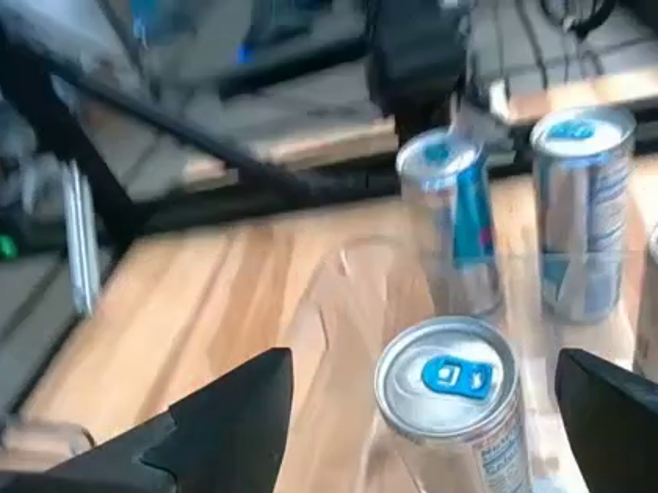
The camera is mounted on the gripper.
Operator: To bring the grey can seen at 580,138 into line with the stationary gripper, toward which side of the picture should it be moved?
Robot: left
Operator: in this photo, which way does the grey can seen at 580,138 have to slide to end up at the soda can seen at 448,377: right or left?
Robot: left
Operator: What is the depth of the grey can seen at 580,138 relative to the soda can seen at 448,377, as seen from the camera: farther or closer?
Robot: farther
